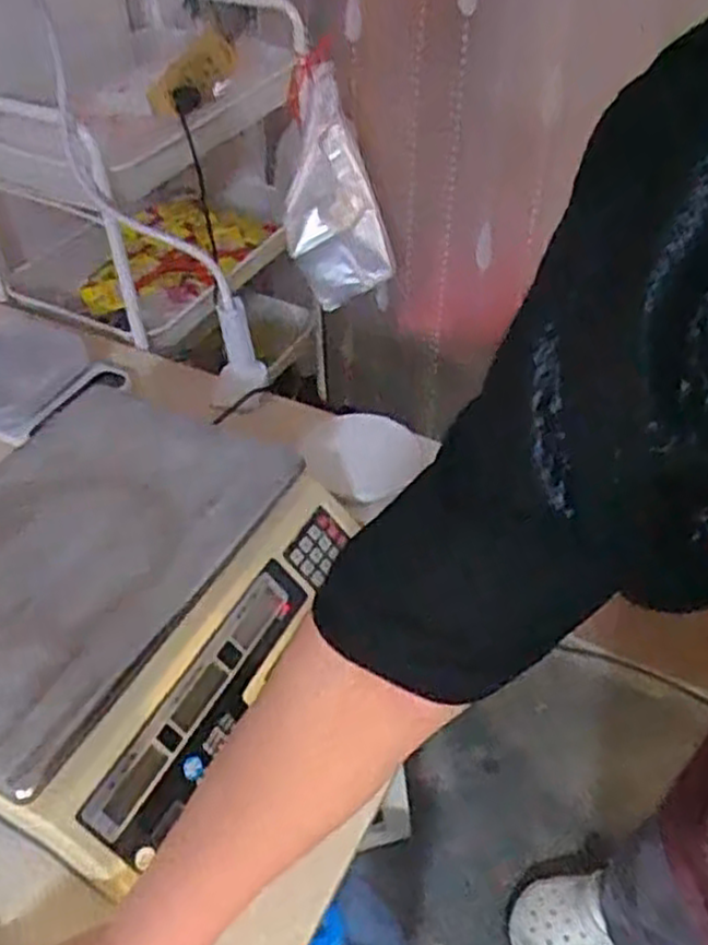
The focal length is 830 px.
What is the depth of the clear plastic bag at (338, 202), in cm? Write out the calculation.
Edge pixels: (304, 78), (372, 289)
Real size: about 33.5 cm
Apparent size = sqrt((372 - 304)^2 + (289 - 78)^2) = 222 px
Depth = focal length * real size / apparent size = 830 * 33.5 / 222 = 125.2 cm
